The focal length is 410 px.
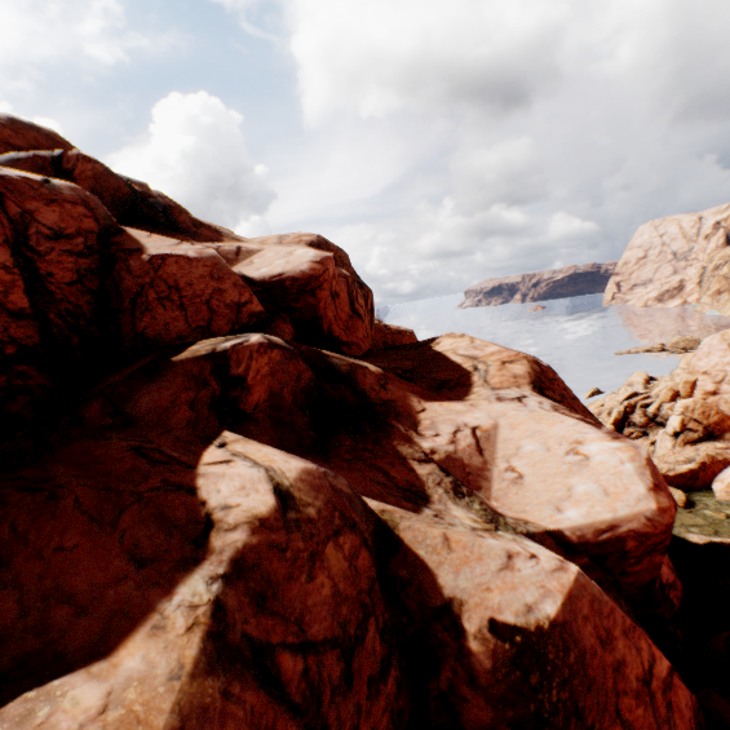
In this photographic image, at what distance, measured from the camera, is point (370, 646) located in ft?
23.6

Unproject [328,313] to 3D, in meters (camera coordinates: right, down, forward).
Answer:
(-1.86, -2.61, 21.00)

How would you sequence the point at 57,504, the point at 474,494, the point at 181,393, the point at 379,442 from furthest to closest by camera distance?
the point at 379,442 → the point at 474,494 → the point at 181,393 → the point at 57,504

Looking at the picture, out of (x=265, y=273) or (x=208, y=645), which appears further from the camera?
(x=265, y=273)

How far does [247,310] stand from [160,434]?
7447mm

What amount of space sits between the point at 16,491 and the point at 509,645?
29.8 feet

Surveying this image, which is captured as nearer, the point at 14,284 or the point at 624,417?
the point at 14,284

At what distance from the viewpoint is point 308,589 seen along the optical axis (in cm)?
698

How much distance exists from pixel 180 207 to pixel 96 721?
40237mm

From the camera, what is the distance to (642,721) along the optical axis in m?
8.10

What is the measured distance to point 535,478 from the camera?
1313cm

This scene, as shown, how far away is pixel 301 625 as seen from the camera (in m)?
6.57

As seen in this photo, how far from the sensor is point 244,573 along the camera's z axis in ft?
21.1

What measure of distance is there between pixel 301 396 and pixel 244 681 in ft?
29.3

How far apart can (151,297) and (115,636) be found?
12039mm

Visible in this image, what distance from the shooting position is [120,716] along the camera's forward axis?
153 inches

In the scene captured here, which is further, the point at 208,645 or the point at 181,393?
the point at 181,393

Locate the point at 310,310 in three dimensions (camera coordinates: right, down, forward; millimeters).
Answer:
(-2615, -2582, 19734)

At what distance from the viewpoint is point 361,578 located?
7801 millimetres

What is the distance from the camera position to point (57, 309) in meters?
13.5

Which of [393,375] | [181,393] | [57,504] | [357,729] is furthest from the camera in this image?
[393,375]

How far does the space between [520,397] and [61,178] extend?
23.0 meters

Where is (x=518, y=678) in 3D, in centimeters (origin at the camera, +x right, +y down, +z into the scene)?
(273, 559, 733)
